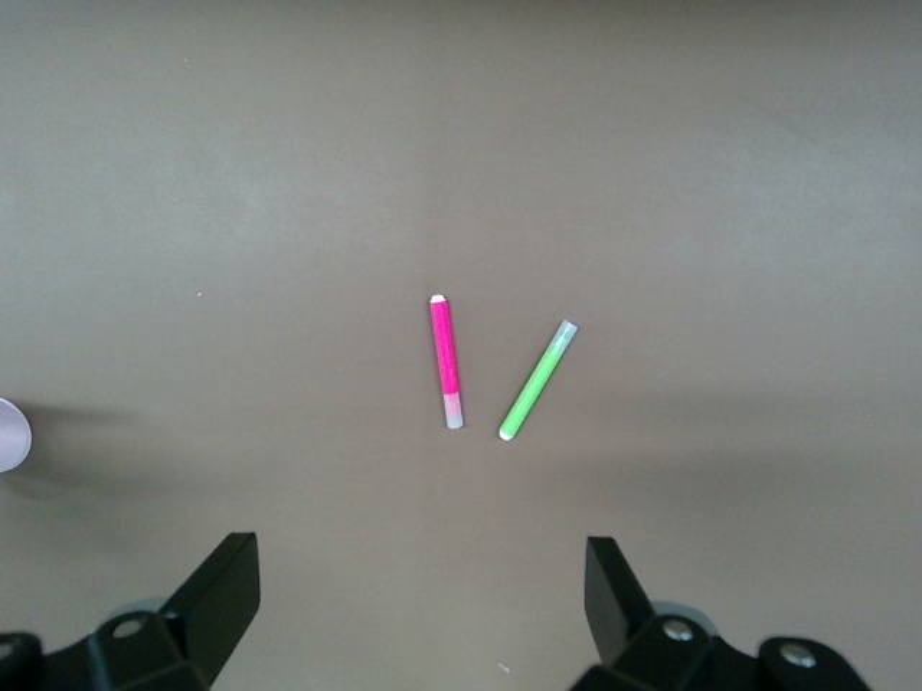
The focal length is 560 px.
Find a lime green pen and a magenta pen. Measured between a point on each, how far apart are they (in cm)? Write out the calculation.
Lime green pen: pixel (539, 379), depth ≈ 54.9 cm
Magenta pen: pixel (447, 363), depth ≈ 54.5 cm
Gap in the image plane ≈ 9.2 cm
Depth gap = 54.9 - 54.5 = 0.4 cm
Distance = √(gap in the image plane² + depth gap²) = √(9.2² + 0.4²) = 9.2 cm
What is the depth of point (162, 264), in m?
0.549
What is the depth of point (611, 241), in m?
0.538
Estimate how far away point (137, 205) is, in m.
0.542
